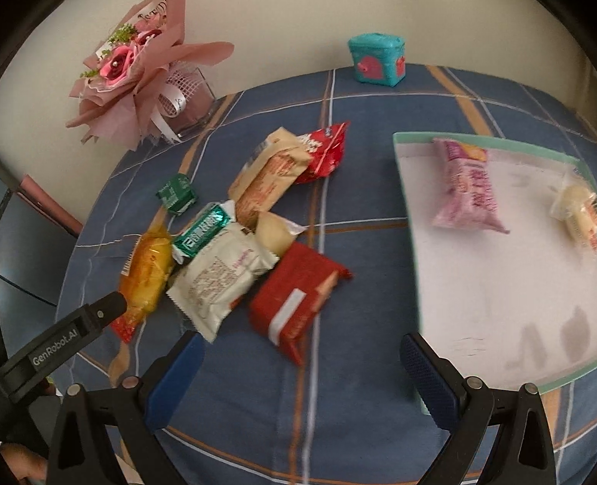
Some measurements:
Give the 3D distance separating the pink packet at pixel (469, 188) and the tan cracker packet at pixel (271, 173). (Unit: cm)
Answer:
15.8 centimetres.
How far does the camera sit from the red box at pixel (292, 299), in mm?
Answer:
154 millimetres.
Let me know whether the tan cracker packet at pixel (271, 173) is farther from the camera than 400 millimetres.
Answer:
No.
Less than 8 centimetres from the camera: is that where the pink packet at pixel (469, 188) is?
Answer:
No.
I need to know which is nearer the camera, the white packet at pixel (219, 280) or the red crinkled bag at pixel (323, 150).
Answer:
The white packet.
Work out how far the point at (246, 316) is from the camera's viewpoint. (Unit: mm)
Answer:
182 millimetres.
